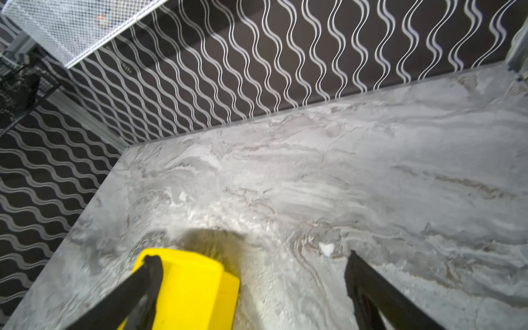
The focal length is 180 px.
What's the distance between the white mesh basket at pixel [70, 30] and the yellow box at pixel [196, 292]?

50 centimeters

